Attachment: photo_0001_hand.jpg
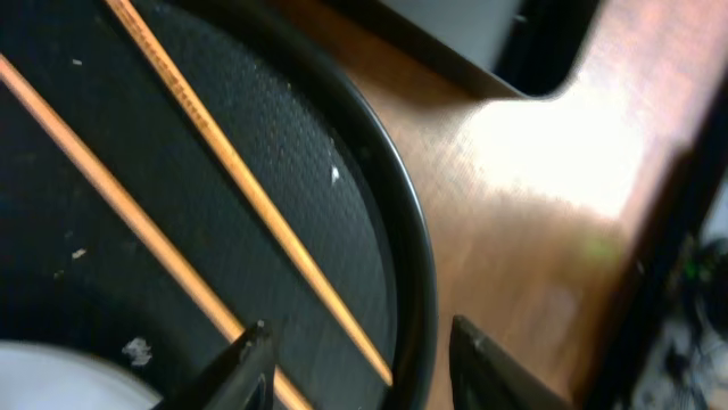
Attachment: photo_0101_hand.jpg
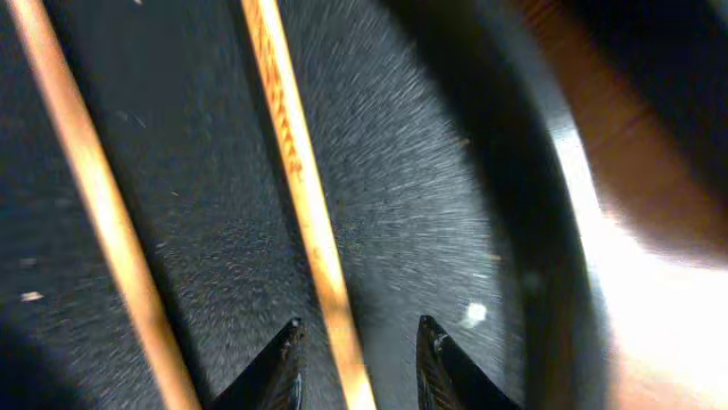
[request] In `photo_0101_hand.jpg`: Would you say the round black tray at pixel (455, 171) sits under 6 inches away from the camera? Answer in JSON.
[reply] {"result": true}
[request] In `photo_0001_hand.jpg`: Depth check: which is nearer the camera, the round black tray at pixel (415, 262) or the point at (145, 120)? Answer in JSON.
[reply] {"result": "point at (145, 120)"}
